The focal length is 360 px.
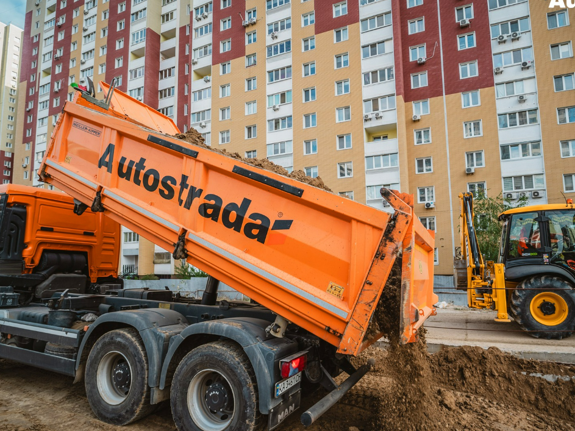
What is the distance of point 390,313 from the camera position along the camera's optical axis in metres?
3.54

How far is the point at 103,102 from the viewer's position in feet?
17.9

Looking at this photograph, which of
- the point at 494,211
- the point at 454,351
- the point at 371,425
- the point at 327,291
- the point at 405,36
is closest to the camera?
the point at 327,291

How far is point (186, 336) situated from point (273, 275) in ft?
3.74

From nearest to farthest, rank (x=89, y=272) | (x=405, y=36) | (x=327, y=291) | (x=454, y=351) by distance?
(x=327, y=291)
(x=454, y=351)
(x=89, y=272)
(x=405, y=36)

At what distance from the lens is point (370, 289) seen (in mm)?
3026

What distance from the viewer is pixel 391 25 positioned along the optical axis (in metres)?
25.6

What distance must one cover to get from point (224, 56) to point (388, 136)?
16767 mm

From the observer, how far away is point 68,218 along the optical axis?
22.5ft

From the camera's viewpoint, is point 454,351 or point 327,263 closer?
point 327,263

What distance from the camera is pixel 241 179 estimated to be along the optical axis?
3.86 meters

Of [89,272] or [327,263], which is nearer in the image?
[327,263]

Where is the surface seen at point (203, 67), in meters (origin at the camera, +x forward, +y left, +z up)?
(34.41, 7.50, 13.54)

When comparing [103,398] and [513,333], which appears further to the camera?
[513,333]

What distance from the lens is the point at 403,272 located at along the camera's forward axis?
10.1 ft

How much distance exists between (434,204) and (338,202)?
23.1 metres

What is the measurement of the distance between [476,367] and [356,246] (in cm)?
370

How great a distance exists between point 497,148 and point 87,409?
25.5 meters

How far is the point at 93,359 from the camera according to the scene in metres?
4.43

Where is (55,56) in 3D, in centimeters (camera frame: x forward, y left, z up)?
(4631, 2746, 1894)

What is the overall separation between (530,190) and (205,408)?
2449 centimetres

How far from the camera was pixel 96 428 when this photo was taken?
13.7ft

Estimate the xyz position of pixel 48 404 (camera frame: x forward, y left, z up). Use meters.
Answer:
(4.97, 3.12, -2.49)
